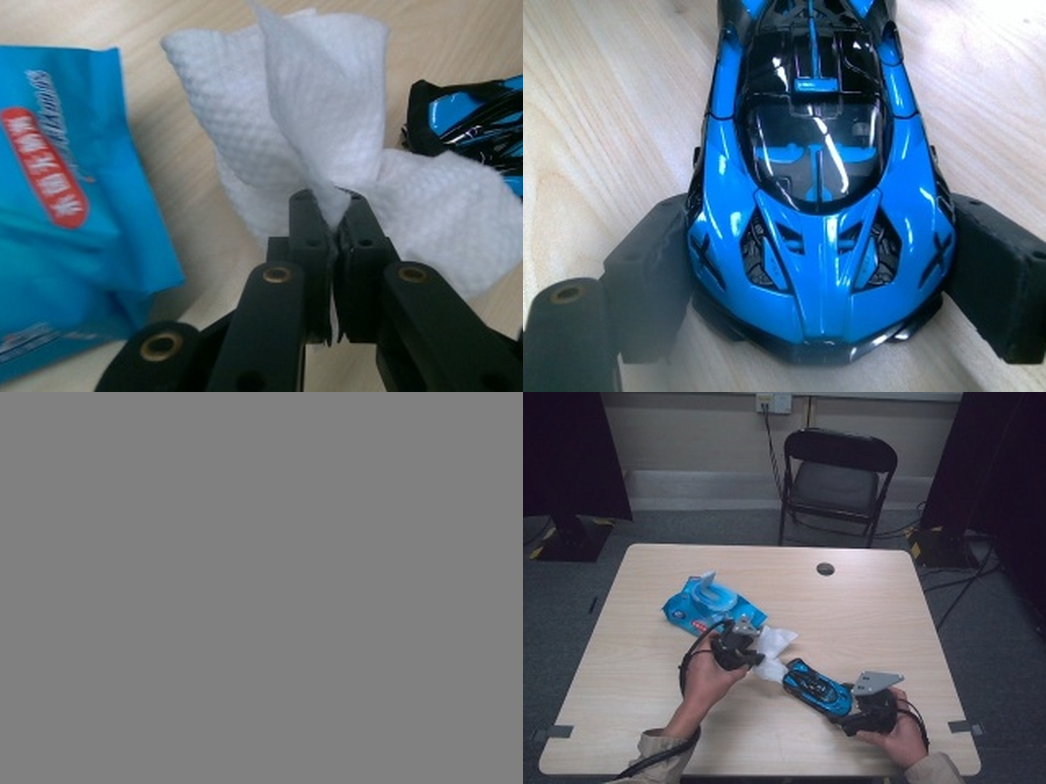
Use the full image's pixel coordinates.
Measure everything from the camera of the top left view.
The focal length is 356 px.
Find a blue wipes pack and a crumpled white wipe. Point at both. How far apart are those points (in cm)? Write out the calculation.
Blue wipes pack: pixel (35, 203), depth ~ 9.9 cm
Crumpled white wipe: pixel (329, 139), depth ~ 9.3 cm
Difference across the image ~ 8.4 cm
Depth difference = 9.9 - 9.3 = 0.6 cm
Straight-line distance = sqrt(difference across the image**2 + depth difference**2) = sqrt(8.4**2 + 0.6**2) = 8.4 cm
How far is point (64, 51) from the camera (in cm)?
13.9
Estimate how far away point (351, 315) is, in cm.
7.2
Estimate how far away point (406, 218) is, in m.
0.094
